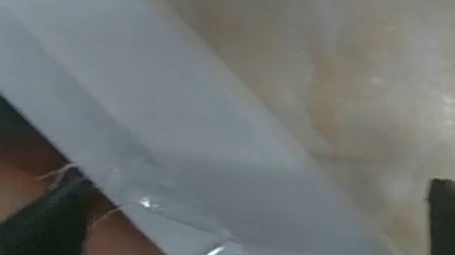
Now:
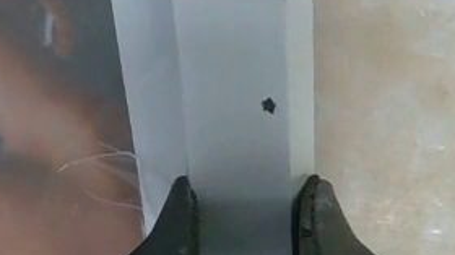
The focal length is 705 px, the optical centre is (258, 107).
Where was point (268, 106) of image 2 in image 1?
moved
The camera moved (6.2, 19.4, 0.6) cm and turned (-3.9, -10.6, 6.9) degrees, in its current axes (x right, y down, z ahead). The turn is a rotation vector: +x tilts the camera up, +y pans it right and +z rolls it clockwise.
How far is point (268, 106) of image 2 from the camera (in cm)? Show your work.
Same point in image 1: it moved, so can't triangulate
Depth ≈ 12.3 cm
